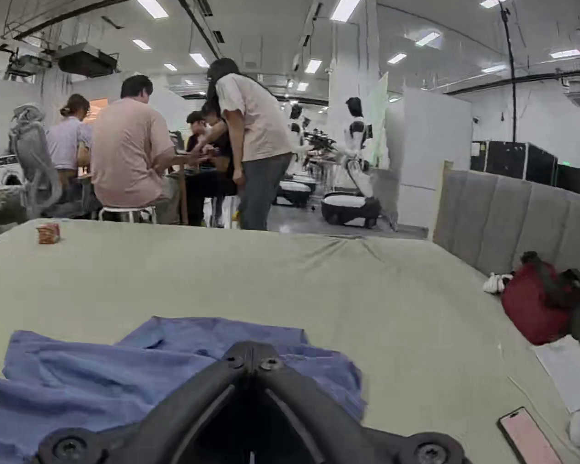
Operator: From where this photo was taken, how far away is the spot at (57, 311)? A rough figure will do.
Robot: roughly 15 in
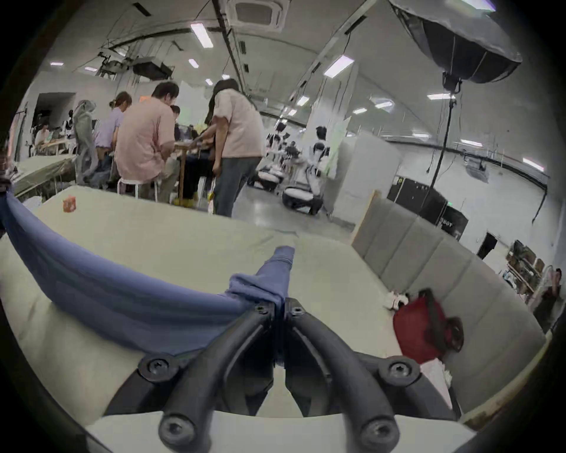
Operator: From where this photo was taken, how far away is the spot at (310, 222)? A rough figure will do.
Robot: roughly 105 in
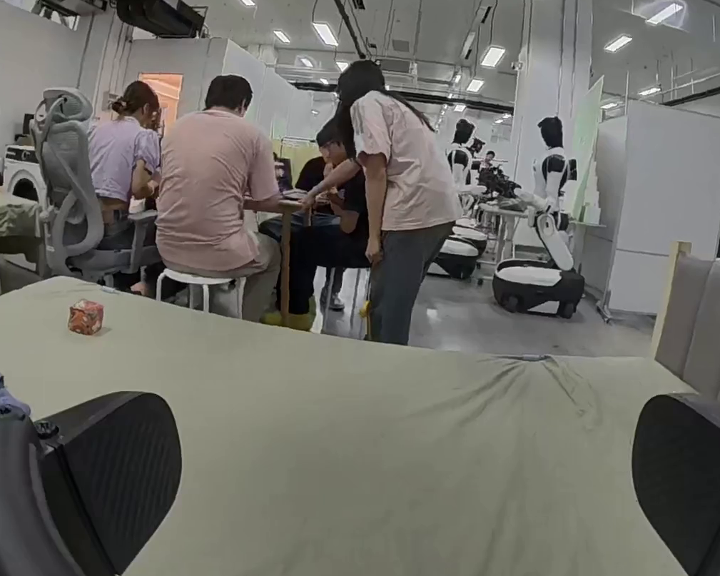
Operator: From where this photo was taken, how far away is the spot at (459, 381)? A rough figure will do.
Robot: roughly 37 in
